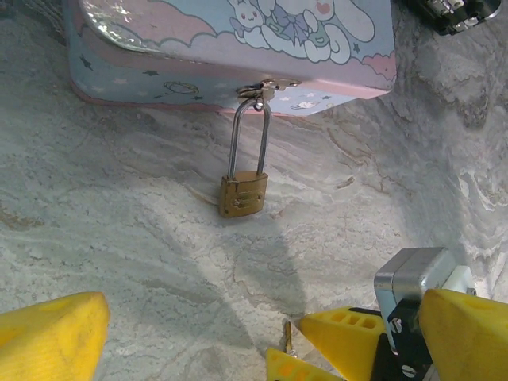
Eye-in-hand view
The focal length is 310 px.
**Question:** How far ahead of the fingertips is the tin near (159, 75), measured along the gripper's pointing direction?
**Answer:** 7.1 cm.

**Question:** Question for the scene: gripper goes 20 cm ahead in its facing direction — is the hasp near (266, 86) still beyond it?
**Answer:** No

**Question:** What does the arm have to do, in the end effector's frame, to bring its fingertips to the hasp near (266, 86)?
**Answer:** Go 0.2 cm right, 5.2 cm up and 9.4 cm forward.

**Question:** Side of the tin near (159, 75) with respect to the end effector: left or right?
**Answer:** That's left.

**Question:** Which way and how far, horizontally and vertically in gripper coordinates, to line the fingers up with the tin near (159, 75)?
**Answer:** The in-plane displacement from the gripper axis to the tin near (159, 75) amounts to 4.4 cm left and 5.9 cm up.

